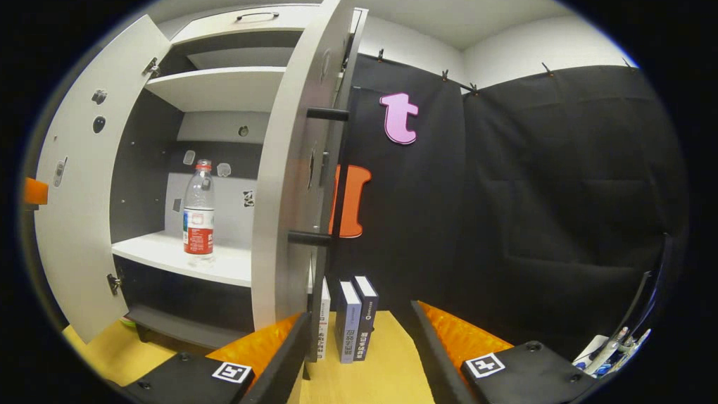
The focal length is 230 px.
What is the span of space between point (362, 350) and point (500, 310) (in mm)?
638

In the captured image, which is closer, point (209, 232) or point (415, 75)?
point (209, 232)

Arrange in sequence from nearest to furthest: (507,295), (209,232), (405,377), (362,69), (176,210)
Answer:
(209,232) → (405,377) → (176,210) → (507,295) → (362,69)

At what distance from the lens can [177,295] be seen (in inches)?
17.00

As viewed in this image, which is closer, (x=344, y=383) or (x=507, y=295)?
(x=344, y=383)

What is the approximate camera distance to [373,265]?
872 millimetres

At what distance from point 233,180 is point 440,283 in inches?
38.83

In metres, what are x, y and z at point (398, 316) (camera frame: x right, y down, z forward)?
(0.185, 0.593, 0.897)

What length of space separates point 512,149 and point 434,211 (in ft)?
1.636

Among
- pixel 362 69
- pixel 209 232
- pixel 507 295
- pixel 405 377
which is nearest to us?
pixel 209 232

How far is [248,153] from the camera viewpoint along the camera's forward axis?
60.9 centimetres

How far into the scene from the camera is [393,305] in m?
0.892

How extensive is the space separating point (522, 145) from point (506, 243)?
490 mm

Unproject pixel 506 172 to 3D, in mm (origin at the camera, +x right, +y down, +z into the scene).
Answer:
(652, -157, 832)

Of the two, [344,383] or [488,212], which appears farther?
[488,212]

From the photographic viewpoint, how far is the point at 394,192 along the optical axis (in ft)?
2.953

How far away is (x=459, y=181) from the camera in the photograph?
3.233 feet

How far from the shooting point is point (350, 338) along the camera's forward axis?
0.460 m

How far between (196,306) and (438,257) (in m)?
0.960

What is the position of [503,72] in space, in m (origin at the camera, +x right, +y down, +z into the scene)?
(0.938, -0.974, 0.987)

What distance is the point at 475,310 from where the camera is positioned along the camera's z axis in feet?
2.630

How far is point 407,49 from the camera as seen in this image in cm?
106.5

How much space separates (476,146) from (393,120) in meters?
0.447
